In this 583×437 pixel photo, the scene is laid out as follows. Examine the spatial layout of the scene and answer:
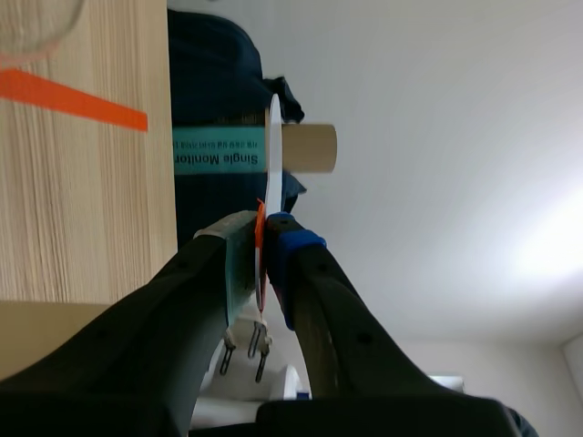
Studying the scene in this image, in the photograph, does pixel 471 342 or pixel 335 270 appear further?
pixel 471 342

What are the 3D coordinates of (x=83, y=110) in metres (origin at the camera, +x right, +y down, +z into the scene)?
(-0.167, -0.082, 0.274)

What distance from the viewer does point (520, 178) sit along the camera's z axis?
1.142 metres

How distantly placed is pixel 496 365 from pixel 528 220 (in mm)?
1398

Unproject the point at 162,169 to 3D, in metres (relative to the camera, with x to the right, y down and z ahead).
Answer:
(-0.156, -0.054, 0.411)

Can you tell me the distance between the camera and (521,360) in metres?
2.252

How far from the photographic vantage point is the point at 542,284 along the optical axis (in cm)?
166.6

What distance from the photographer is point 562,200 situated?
1.209 m

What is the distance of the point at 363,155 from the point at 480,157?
1.180ft

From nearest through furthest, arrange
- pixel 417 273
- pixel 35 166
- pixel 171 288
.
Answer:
pixel 171 288 → pixel 35 166 → pixel 417 273

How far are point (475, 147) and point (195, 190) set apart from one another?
0.893 m

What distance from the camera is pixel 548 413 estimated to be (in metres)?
2.096

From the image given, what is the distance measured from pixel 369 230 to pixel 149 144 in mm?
1132

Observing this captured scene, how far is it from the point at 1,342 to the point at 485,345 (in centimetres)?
268.2

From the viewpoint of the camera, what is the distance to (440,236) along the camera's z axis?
141.4 centimetres

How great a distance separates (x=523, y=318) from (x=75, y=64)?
7.620ft

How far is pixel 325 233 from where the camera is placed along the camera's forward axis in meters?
1.442

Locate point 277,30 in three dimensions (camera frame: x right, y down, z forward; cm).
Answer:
(-4.6, -42.9, 81.5)

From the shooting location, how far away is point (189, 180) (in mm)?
488

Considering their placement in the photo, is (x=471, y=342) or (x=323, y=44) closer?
(x=323, y=44)

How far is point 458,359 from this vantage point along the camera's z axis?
2293mm

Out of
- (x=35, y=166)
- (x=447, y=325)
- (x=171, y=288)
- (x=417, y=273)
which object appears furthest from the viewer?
(x=447, y=325)

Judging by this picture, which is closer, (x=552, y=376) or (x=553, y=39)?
(x=553, y=39)
